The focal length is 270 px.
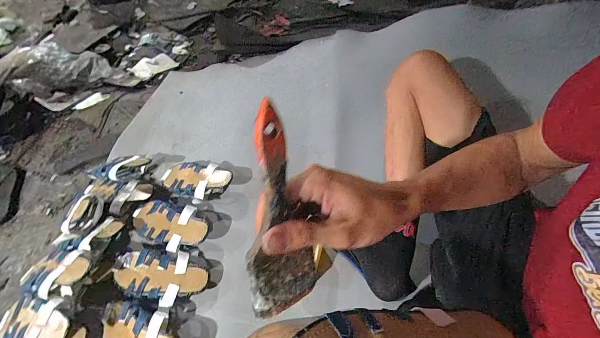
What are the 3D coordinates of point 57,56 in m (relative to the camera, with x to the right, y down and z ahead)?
(-0.934, -0.433, 1.058)

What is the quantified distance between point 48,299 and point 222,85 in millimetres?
763

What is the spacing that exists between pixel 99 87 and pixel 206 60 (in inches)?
17.20

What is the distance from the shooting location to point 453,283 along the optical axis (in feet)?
1.59

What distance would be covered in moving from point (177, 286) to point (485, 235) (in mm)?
613

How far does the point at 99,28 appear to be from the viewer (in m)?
1.34

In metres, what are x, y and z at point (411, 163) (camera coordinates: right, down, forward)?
(0.247, -0.011, 0.608)

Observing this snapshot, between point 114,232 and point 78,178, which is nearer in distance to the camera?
point 114,232

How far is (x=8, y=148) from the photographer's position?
0.93 m

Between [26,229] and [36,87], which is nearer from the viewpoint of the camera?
[26,229]

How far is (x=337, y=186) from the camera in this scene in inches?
9.37

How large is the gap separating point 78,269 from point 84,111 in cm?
67.4

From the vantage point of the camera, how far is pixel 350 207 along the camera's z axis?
0.775ft

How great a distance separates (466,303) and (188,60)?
1.22 meters

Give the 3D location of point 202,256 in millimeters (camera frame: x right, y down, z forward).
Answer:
(-238, 214, 671)

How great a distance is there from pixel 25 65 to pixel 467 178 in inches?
56.12

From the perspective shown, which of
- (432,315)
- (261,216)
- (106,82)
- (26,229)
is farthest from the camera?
(106,82)

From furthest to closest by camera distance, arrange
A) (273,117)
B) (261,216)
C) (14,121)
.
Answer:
(14,121) → (261,216) → (273,117)

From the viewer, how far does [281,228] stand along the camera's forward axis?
0.22 metres

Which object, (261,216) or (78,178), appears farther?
(78,178)

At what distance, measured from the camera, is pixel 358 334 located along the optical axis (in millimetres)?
244

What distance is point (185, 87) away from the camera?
103.2cm

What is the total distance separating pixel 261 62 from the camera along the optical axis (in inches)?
38.90
